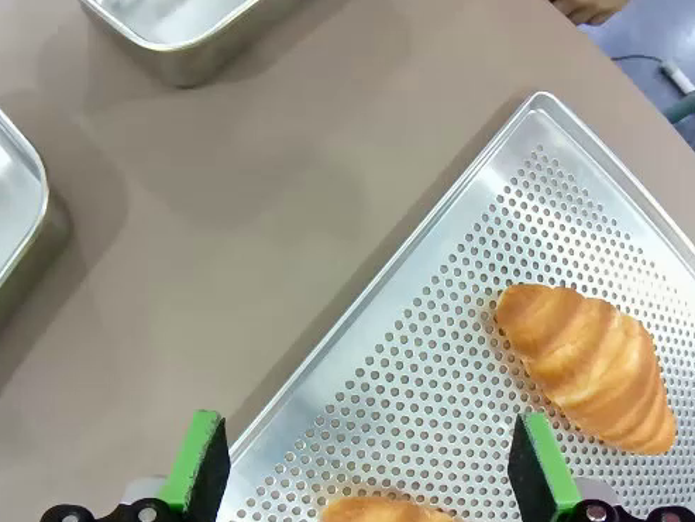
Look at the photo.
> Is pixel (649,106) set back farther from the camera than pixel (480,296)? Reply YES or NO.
YES.
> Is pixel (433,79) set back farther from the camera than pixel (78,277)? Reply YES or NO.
YES.
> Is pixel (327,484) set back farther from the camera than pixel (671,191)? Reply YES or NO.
NO.
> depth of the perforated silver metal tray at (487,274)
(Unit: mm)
280
